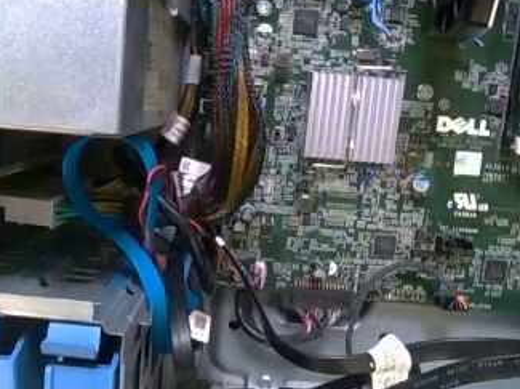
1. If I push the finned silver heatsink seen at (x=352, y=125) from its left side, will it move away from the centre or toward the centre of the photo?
away from the centre
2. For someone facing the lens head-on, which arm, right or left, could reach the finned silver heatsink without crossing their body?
left
